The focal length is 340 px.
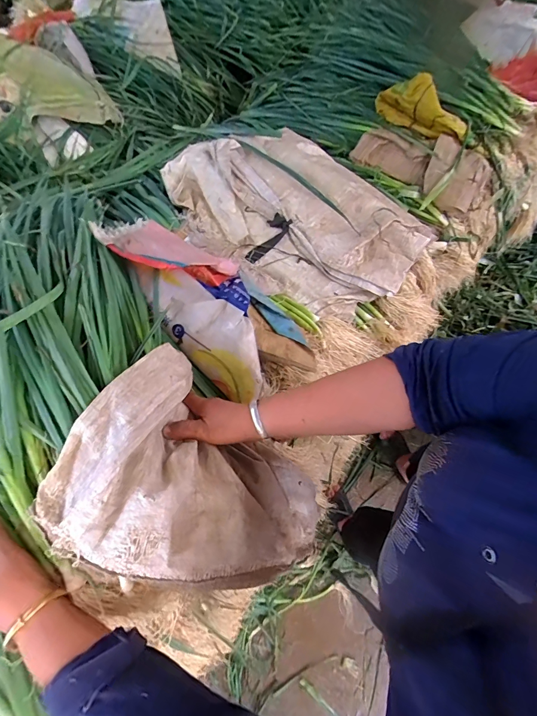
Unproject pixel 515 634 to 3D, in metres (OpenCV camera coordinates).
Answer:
(0.148, 0.165, 0.205)

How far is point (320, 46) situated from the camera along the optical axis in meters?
0.99

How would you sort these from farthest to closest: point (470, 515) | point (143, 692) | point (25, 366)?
point (25, 366) → point (143, 692) → point (470, 515)

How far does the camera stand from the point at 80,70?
107.6 cm

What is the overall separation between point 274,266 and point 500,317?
1266 millimetres

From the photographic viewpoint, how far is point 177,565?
33.4 cm

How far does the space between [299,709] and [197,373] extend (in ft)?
4.24

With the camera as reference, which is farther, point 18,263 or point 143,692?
point 18,263

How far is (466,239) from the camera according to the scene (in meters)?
0.79

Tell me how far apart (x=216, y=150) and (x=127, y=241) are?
343mm

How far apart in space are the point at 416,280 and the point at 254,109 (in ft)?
2.49

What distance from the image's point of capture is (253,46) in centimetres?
140.2

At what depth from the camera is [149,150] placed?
92.6 cm

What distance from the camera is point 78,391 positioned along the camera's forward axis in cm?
38.0

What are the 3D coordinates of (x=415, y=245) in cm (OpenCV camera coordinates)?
(30.5, -23.3, 71.3)

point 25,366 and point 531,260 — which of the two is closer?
point 25,366

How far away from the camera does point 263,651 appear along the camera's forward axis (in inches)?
45.38

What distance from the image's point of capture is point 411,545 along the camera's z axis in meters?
0.30

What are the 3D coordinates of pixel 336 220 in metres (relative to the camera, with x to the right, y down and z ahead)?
(0.142, -0.285, 0.713)

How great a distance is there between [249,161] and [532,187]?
2.502 ft

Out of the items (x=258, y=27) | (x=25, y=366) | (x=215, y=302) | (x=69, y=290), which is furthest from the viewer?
(x=258, y=27)

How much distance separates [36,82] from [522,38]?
1535 millimetres
